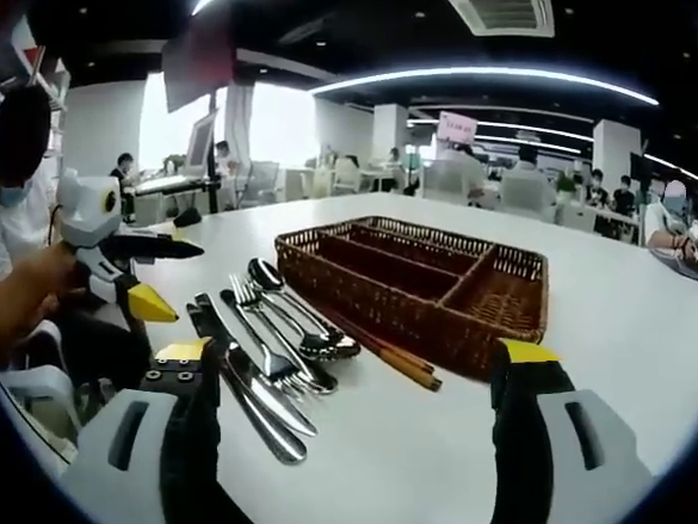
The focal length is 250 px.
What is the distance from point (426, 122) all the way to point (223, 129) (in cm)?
369.8

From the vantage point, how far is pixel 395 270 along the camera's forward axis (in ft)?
1.064

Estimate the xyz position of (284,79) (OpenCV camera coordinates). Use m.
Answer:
(-1.113, -3.082, 3.400)

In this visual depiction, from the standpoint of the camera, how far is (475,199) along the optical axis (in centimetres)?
182.1

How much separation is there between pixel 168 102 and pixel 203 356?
1210 millimetres

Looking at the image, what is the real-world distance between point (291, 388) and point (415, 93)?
16.198 feet

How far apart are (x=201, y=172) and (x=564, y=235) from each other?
1319mm

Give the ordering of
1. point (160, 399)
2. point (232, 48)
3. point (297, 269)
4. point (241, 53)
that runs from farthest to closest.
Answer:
point (241, 53) → point (232, 48) → point (297, 269) → point (160, 399)

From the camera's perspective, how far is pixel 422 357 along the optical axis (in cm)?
21.3

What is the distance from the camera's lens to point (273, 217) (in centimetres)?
70.9

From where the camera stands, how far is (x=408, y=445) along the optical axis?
133 mm

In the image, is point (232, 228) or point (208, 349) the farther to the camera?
point (232, 228)

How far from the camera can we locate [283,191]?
338.2 cm

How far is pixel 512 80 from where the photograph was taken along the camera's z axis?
234.8cm

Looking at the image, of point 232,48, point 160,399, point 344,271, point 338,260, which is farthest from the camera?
point 232,48

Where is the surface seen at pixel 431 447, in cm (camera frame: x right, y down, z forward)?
(5.4, 12.6, 12.9)

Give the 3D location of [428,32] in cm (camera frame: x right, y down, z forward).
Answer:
(92.0, -253.8, 185.8)

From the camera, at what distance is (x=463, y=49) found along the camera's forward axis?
2020 millimetres

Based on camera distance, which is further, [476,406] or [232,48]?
[232,48]

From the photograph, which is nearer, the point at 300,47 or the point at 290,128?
the point at 300,47

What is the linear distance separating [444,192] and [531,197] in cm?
74.2

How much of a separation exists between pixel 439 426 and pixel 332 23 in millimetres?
3335

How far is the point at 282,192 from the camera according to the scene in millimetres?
3377
